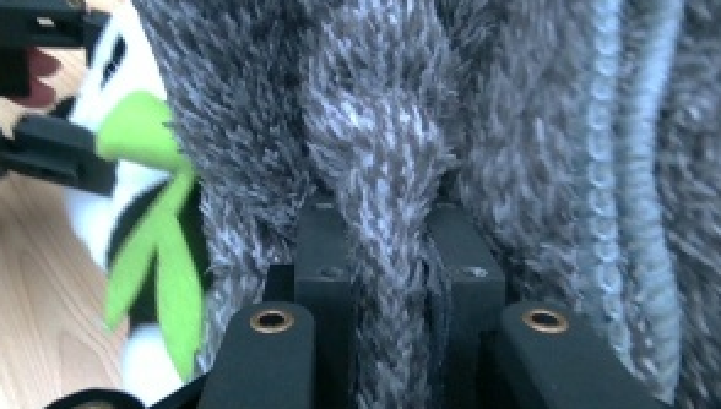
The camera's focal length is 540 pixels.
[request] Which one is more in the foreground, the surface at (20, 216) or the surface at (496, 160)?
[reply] the surface at (496, 160)
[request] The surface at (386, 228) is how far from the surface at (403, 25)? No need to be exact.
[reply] 34 mm
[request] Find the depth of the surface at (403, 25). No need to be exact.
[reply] 90 mm
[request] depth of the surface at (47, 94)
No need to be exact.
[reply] 237 mm
